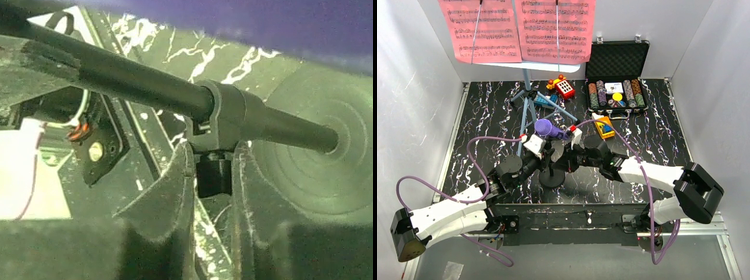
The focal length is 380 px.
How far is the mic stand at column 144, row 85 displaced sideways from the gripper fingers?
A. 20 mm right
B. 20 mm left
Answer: B
